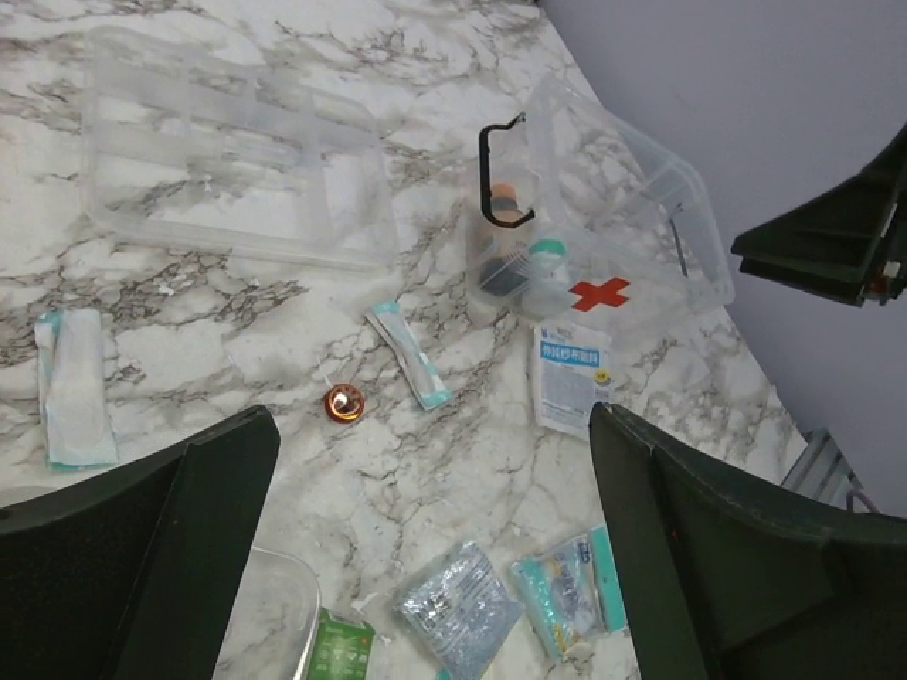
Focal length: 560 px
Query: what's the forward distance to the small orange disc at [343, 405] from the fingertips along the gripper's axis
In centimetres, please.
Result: 12.4 cm
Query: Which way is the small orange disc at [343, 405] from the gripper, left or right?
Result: Left
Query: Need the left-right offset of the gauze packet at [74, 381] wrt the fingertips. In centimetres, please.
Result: Left by 19.2 cm
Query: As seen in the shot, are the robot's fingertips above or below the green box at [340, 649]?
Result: Above
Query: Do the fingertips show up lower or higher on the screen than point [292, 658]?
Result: Higher
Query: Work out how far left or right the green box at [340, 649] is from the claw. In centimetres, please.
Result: Left by 5.5 cm
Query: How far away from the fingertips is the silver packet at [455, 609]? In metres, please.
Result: 0.242 m
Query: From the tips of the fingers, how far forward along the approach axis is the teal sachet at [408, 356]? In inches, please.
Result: 6.9 in
